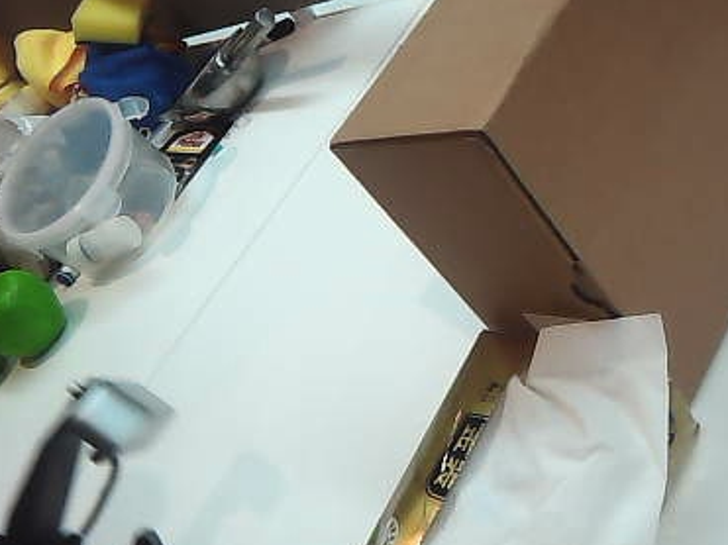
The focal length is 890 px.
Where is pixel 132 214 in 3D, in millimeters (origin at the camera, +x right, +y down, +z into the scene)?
(-221, -54, 884)

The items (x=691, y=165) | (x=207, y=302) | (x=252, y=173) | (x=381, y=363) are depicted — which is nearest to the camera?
(x=691, y=165)

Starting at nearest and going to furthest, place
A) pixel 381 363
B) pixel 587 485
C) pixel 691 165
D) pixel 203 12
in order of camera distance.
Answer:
pixel 587 485
pixel 691 165
pixel 381 363
pixel 203 12

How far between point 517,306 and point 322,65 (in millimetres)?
582

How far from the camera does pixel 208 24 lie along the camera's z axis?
1069 mm

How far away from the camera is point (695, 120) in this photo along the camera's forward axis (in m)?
0.367

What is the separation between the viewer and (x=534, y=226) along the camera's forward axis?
0.324 metres

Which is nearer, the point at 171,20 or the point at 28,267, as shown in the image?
the point at 28,267

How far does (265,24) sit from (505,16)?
2.098 feet

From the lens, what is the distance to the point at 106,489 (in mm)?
634

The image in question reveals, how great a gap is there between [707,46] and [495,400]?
0.562 ft

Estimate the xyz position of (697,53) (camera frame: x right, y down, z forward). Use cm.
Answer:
(13.7, -9.0, 36.4)

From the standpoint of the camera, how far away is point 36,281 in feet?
2.834

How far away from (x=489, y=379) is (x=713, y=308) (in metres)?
0.106

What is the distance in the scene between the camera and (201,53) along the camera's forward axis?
1.106m

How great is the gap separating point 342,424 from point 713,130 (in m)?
0.267

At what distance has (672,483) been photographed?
363 millimetres

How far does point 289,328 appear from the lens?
0.630 metres

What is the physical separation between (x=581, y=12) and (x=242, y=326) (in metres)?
0.411

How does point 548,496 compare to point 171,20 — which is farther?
point 171,20

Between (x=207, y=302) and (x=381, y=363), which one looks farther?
(x=207, y=302)

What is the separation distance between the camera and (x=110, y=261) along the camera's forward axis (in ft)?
2.938

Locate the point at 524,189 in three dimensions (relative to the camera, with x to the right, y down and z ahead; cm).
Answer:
(5.6, -2.9, 31.2)
